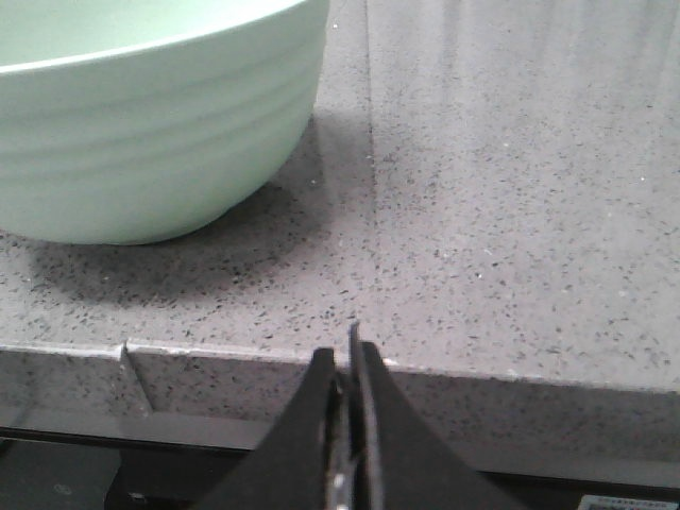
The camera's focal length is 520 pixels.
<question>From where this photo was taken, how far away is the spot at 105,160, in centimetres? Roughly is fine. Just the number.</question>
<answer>16</answer>
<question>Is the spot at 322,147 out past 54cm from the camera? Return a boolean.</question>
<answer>False</answer>
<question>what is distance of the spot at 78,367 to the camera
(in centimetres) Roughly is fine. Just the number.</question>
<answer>19</answer>
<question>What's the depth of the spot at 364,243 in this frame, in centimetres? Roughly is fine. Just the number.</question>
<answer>23</answer>
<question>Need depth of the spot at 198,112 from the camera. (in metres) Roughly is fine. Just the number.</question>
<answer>0.17</answer>
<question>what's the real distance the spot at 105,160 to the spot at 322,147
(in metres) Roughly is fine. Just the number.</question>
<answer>0.16</answer>
